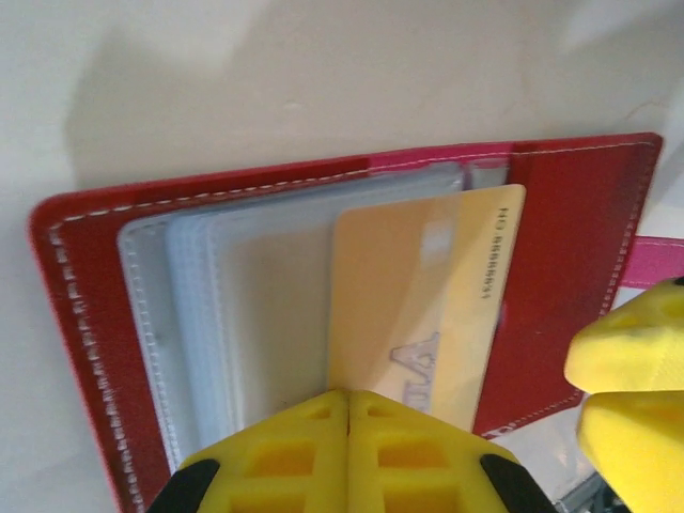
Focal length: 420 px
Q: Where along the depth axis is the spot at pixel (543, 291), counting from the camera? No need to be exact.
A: 14 cm
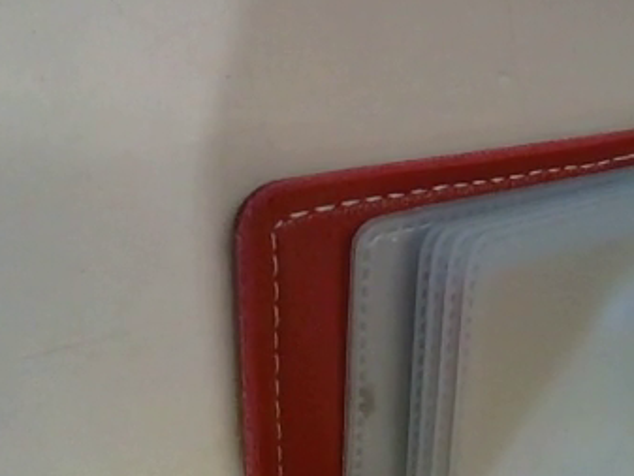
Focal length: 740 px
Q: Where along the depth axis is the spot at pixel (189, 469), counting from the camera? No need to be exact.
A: 8 cm
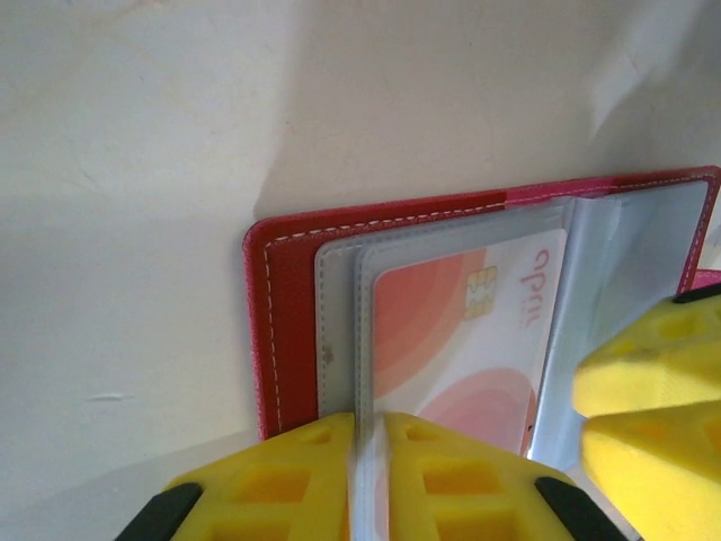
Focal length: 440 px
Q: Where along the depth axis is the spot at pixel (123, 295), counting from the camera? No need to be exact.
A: 7 cm
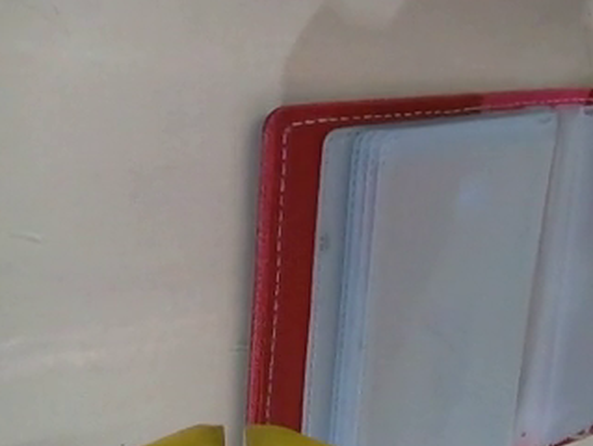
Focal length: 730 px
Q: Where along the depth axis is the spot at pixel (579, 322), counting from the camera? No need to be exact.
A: 20 cm
